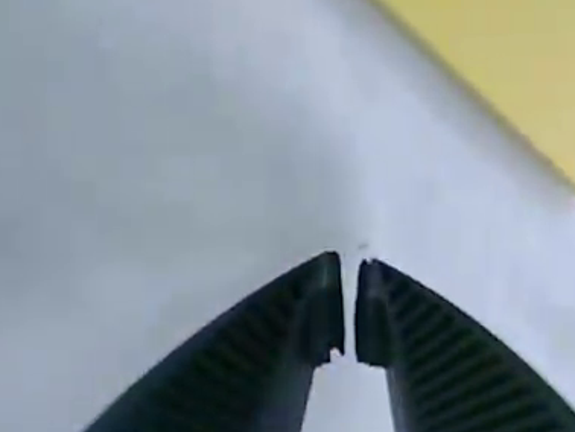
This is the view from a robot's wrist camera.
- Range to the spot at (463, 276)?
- About 12.9 cm from the camera.
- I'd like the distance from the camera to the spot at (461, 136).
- I'd estimate 12.0 cm.
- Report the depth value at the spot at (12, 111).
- It's 12.6 cm away.
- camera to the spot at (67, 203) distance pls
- Estimated at 13.0 cm.
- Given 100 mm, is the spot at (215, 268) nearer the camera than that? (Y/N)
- N.
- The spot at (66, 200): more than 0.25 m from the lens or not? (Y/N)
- N.
